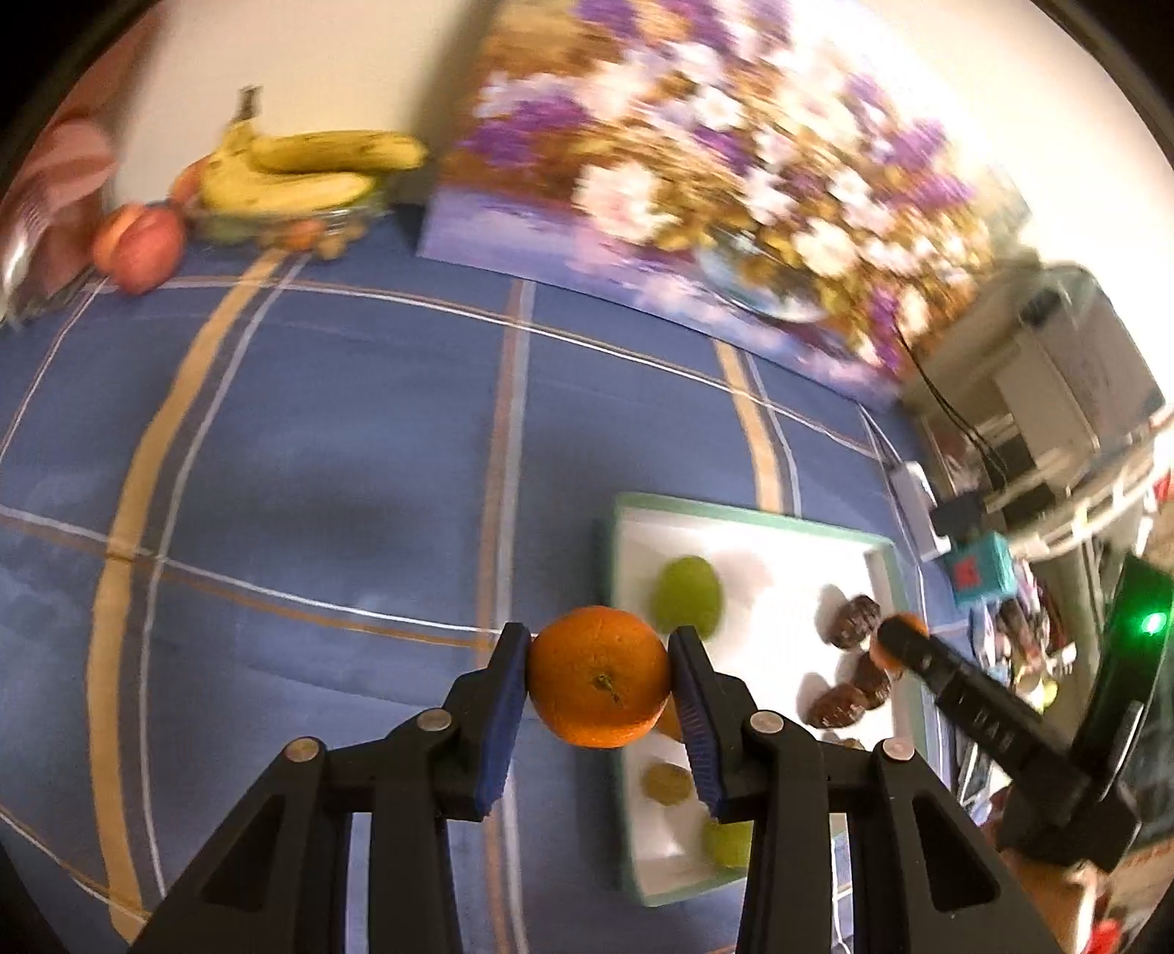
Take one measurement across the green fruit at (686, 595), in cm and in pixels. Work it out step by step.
Real size ≈ 4.0 cm
Edges: (653, 590), (723, 601)
Apparent size = √((723 - 653)² + (601 - 590)²) = 71 px
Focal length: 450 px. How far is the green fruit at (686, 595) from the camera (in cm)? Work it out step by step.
Distance = focal length · real size / apparent size = 450 · 4.0 / 71 = 25.4 cm
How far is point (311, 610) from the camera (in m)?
0.190
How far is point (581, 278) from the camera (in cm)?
35.7
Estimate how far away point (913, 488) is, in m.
0.440
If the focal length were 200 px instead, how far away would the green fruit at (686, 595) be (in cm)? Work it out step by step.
Distance = focal length · real size / apparent size = 200 · 4.0 / 71 = 11.3 cm
